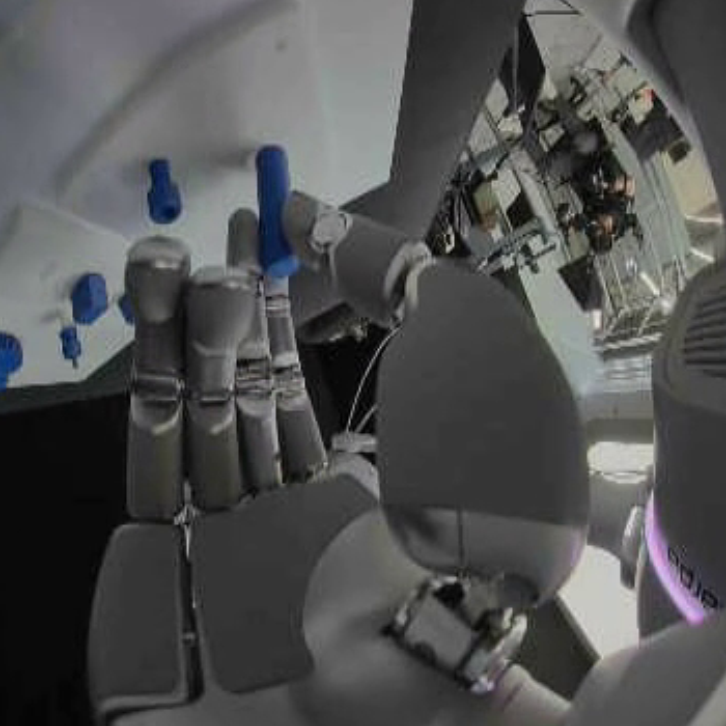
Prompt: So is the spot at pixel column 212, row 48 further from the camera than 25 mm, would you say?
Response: yes

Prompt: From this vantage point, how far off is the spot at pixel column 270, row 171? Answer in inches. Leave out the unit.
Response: 4.2

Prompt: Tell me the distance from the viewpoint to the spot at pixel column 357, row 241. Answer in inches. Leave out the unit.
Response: 3.2

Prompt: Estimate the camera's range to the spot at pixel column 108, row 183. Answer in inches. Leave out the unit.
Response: 2.9

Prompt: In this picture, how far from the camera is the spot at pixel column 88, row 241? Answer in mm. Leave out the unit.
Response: 90

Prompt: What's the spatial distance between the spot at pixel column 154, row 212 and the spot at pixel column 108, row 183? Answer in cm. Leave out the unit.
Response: 2.9

